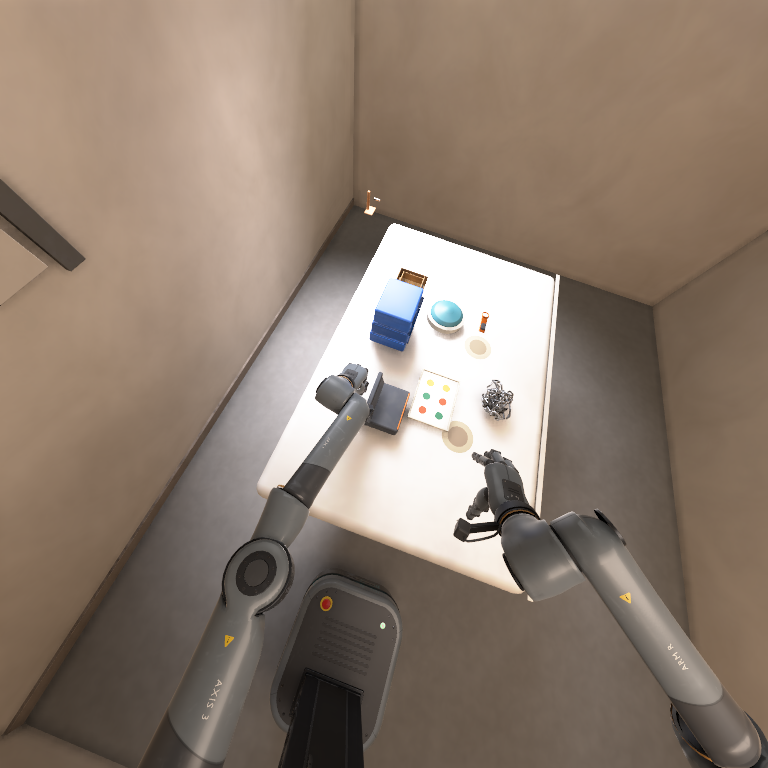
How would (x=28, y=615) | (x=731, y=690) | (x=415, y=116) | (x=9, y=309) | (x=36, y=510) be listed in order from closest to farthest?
(x=9, y=309)
(x=36, y=510)
(x=28, y=615)
(x=731, y=690)
(x=415, y=116)

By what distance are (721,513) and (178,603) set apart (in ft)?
8.917

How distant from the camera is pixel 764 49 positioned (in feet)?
3.952

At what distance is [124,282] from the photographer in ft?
2.780

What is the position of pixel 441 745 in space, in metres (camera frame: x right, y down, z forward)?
(0.238, 1.497, 1.138)

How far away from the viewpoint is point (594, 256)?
2160mm

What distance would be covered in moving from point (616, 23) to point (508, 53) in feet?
1.508

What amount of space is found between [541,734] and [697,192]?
2971 mm

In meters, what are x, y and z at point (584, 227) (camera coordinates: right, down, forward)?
(1.468, -1.146, 2.012)

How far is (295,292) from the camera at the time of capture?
1946 millimetres

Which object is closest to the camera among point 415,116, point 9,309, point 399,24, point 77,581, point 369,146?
point 9,309

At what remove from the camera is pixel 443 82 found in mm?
1611

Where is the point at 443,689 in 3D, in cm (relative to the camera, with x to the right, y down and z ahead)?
(26.2, 134.4, 120.9)

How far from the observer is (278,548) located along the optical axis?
41.2cm

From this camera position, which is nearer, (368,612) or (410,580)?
(368,612)

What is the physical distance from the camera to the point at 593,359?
2048mm

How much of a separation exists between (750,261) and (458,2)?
7.457 ft

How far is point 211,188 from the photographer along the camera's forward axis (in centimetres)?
102.4

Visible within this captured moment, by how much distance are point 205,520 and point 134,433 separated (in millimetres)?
569

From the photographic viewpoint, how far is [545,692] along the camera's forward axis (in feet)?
4.082

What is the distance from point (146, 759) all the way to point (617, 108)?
105.94 inches

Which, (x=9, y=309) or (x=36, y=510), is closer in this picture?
(x=9, y=309)

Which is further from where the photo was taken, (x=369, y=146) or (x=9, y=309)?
(x=369, y=146)
